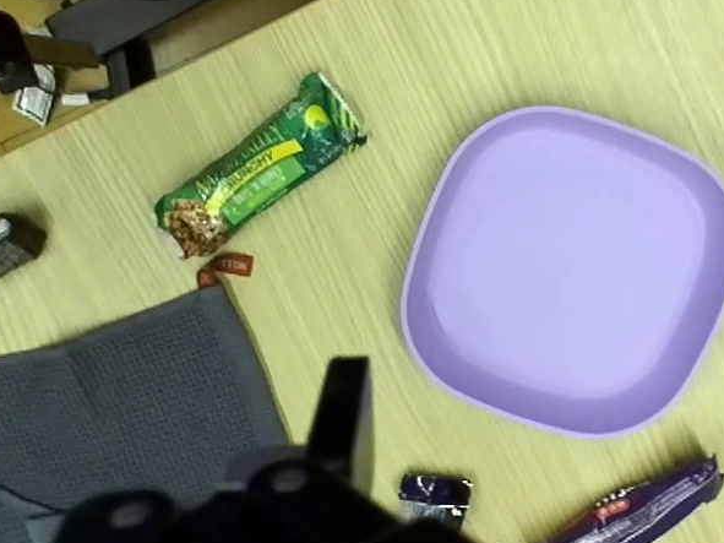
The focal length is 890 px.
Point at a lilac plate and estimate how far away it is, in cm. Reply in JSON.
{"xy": [572, 273], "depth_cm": 54.7}
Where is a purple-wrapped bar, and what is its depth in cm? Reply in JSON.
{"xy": [629, 520], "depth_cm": 55.8}
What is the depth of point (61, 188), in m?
0.54
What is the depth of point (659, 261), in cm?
54.6
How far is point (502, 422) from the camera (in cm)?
57.1
